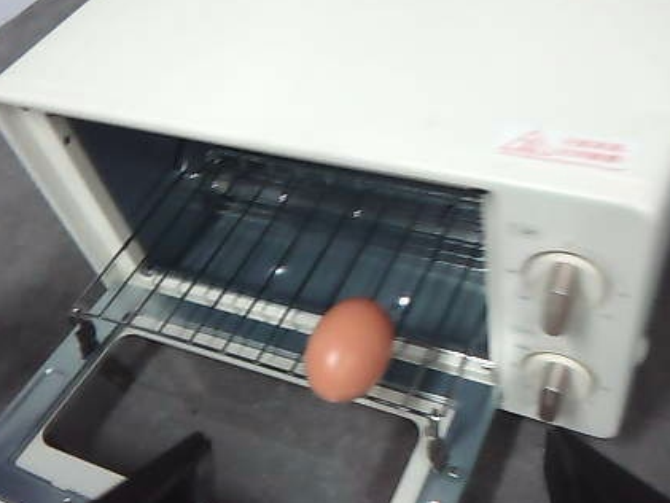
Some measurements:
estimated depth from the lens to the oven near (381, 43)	36.8 cm
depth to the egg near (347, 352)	36.9 cm
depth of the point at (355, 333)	37.4 cm
